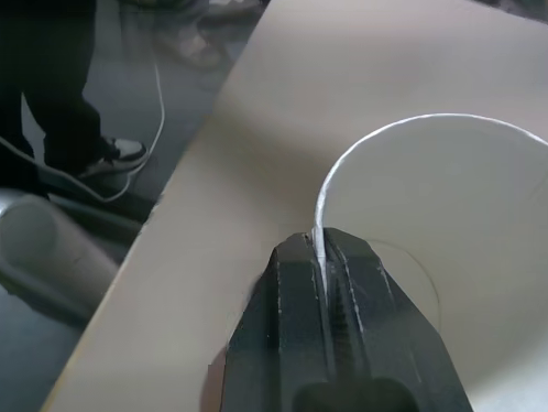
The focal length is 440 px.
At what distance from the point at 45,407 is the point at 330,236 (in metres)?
0.244

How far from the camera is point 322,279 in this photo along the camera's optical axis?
7.3 cm

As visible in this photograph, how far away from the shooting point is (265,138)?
0.384m

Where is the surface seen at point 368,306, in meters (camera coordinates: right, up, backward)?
(0.014, -0.015, -0.064)

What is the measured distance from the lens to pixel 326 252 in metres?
0.080

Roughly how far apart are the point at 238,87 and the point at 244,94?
0.011 metres

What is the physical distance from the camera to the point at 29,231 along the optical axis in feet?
1.386

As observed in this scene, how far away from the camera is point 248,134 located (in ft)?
1.254

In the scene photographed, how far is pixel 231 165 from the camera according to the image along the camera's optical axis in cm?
36.0

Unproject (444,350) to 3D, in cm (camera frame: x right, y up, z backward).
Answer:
(2.5, -2.1, -6.3)

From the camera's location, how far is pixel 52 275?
452 mm

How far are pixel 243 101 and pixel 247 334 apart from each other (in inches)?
14.23

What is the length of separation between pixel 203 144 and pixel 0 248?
0.714 feet

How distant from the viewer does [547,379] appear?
101 mm

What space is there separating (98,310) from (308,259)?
24.2 centimetres

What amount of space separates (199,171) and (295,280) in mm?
290

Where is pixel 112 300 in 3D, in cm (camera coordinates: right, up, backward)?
(-10.6, -6.2, -28.3)

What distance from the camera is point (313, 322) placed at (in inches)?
2.50
